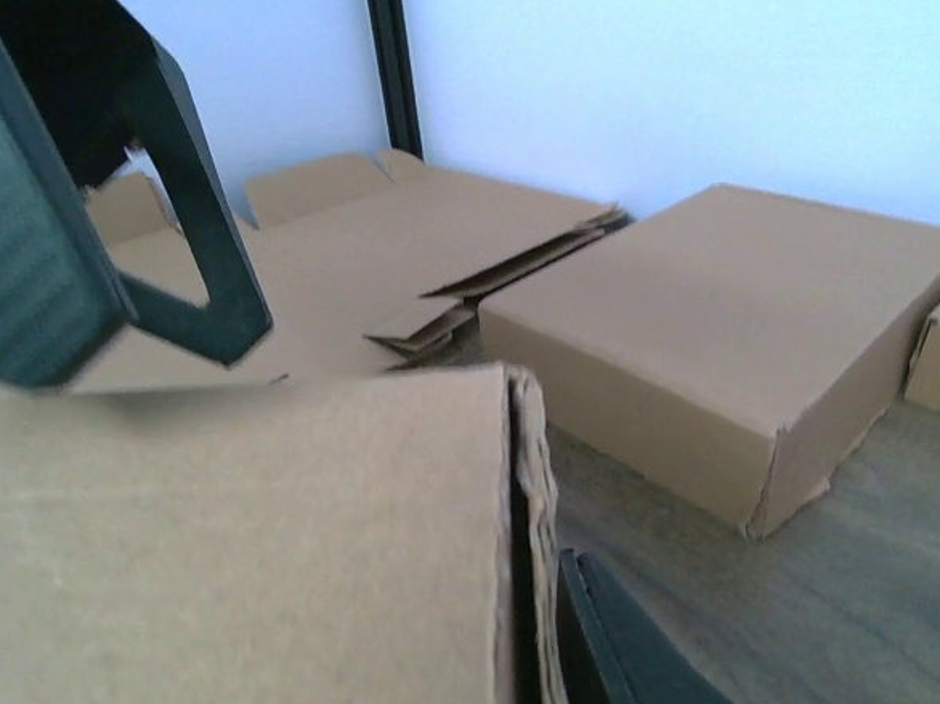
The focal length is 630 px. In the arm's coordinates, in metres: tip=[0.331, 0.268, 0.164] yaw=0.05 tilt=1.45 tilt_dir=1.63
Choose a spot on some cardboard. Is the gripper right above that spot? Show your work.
Cardboard: pixel (291, 563)
Going straight down, the gripper lands at: (506, 589)
Error right in the picture ≈ -0.025 m
Error up in the picture ≈ -0.012 m, after correcting for the viewing angle (in raw pixels, the point is above the landing spot)
Picture right, in the arm's axes = (cos(yaw), sin(yaw)) = (cos(0.05), sin(0.05)) = (0.999, 0.050)
Picture up, in the arm's axes = (-sin(yaw), cos(yaw)) = (-0.050, 0.999)
Move = error right · picture right + error up · picture up = -0.025 · (0.999, 0.050) + (-0.012) · (-0.050, 0.999) = (-0.024, -0.013) m
Target = tip + move = (0.331, 0.268) + (-0.024, -0.013) = (0.307, 0.255) m
Length of the move = √((-0.024)² + (-0.013)²) = 0.027 m
Lined up (within 0.02 m)? 0.027 ≥ 0.02, so no
